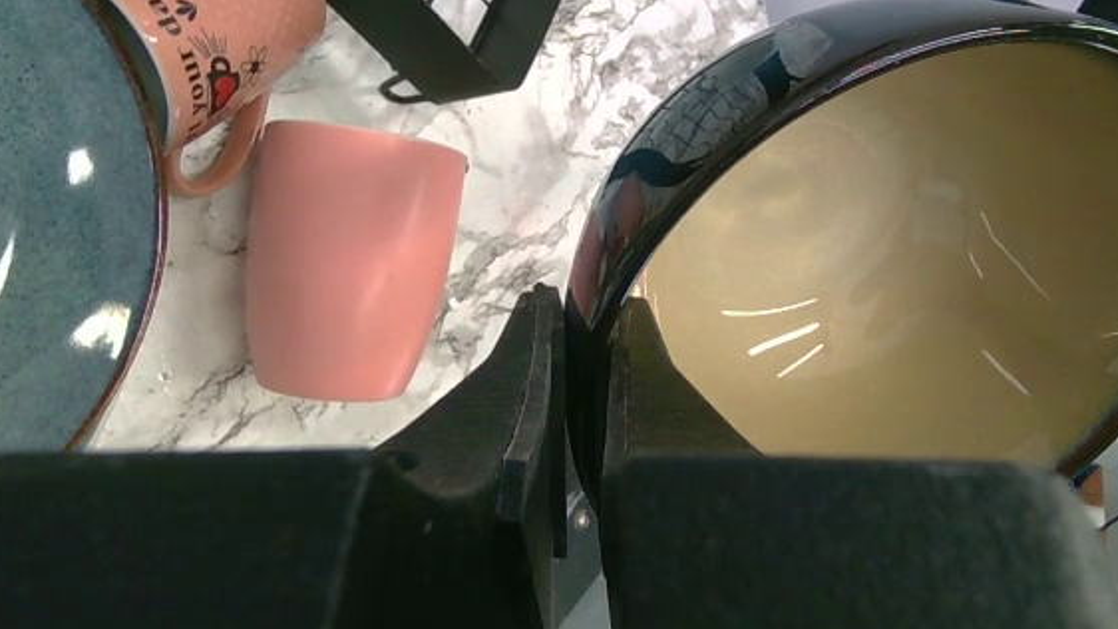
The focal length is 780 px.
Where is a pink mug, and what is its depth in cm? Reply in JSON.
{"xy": [355, 206], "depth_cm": 29.0}
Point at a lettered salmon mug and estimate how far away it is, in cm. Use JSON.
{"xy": [213, 14], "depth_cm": 25.3}
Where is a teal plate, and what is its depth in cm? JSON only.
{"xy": [72, 156], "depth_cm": 23.5}
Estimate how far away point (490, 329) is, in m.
0.448
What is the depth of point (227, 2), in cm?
25.9
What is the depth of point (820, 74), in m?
0.102
